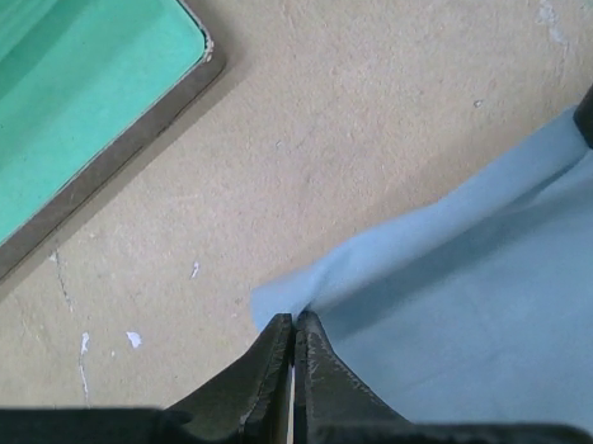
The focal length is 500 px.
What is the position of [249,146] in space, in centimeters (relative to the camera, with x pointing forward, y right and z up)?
(18.6, -1.7, 2.8)

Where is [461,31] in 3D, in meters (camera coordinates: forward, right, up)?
(0.169, 0.057, 0.066)

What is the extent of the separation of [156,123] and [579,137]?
14.6cm

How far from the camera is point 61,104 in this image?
20.5 centimetres

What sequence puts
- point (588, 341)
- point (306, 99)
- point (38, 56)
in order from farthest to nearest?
point (38, 56) > point (306, 99) > point (588, 341)

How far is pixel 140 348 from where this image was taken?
191mm

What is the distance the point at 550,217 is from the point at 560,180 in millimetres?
12

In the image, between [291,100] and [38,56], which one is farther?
[38,56]

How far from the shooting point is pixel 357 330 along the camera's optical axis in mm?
167

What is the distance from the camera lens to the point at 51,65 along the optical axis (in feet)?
0.678

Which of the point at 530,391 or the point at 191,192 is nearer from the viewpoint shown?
the point at 530,391

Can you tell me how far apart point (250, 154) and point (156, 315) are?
71 mm

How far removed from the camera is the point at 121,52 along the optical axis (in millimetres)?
199

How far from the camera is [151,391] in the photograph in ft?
0.620

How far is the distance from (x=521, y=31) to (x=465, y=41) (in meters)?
0.018

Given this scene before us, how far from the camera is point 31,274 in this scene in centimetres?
20.6

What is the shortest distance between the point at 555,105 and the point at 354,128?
0.221 ft

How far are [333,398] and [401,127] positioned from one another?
0.115m

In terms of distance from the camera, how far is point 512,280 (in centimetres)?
15.8

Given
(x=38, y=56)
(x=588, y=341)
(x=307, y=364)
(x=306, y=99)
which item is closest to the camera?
(x=307, y=364)

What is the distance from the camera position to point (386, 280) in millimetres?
164

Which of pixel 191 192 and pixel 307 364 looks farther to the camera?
pixel 191 192

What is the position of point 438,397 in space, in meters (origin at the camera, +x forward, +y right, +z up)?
(0.162, 0.048, -0.059)
